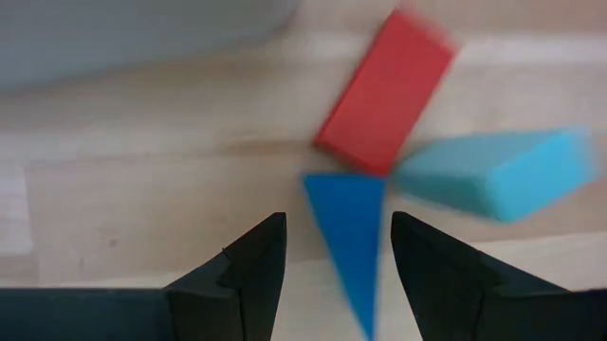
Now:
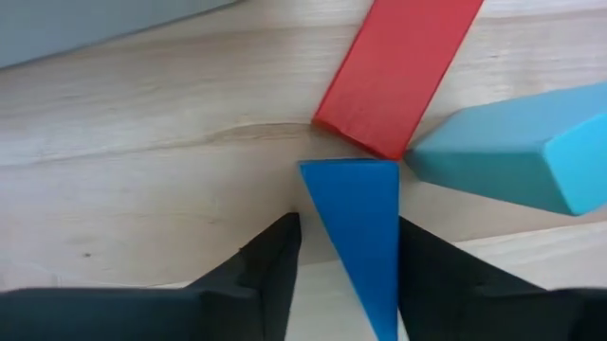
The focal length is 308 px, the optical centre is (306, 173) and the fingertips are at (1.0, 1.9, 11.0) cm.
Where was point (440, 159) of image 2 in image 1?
[417, 177]
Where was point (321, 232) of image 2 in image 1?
[315, 233]
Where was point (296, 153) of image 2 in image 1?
[298, 165]
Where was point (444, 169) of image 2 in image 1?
[420, 184]
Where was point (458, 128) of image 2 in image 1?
[433, 154]
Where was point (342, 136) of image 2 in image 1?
[340, 155]
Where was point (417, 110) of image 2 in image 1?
[401, 136]
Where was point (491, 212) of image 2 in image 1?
[459, 222]
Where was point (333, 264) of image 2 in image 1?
[324, 262]
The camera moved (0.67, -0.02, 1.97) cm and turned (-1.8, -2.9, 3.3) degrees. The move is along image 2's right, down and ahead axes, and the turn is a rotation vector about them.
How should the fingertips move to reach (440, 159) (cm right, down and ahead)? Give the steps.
Match in image 1: (417, 177)
Lens distortion: small
Corrected for the turn = (417, 177) rotated by (1.8, 2.9, -3.3) degrees = (435, 160)
Disparity in x = 435 − 440 = -5 px, too small to triangulate
Estimated depth ≈ 9.1 cm
Right of the camera = (x − centre x) × depth ÷ focal length = (440 − 306) × 9.1 ÷ 308 = 4.0 cm
Down from the camera = (y − centre y) × depth ÷ focal length = (159 − 173) × 9.1 ÷ 308 = -0.4 cm
Offset = (right, down, depth) − fingertips = (4.0, -0.4, 9.1) − (1.0, 1.9, 11.0) = (3.0, -2.3, -1.9) cm
Between the fingers? no
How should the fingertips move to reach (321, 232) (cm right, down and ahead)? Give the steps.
Match in image 1: (315, 233)
Lens distortion: small
Corrected for the turn = (315, 233) rotated by (1.8, 2.9, -3.3) degrees = (334, 222)
Disparity in x = 334 − 321 = 13 px
Pixels from centre = 334 − 306 = 28 px
Depth = (focal length × move right − pixels from centre × move ahead) ÷ disparity = (308 × 0.67 − 28 × 1.97) ÷ 13 = (206.36 − 55.16) ÷ 13 = 151.2 ÷ 13 = 11.6 cm
Right of the camera = (x − centre x) × depth ÷ focal length = (321 − 306) × 11.6 ÷ 308 = 0.6 cm
Down from the camera = (y − centre y) × depth ÷ focal length = (232 − 173) × 11.6 ÷ 308 = 2.2 cm
Offset = (right, down, depth) − fingertips = (0.6, 2.2, 11.6) − (1.0, 1.9, 11.0) = (-0.4, 0.3, 0.6) cm
Between the fingers? yes
